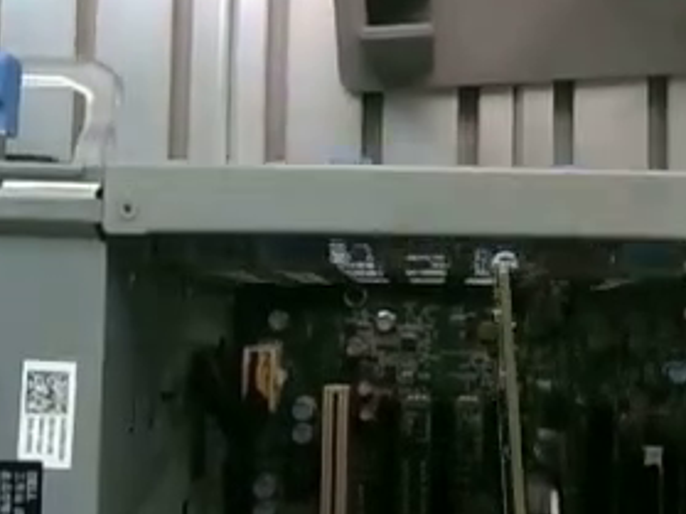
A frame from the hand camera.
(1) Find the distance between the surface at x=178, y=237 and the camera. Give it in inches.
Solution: 9.6
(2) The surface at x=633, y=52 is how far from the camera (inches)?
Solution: 15.5
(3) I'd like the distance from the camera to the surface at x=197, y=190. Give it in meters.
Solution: 0.238
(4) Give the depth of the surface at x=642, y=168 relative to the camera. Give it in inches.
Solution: 15.6
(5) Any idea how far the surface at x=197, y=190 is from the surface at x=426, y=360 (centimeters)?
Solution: 16.7
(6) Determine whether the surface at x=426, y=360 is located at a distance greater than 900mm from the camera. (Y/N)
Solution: N
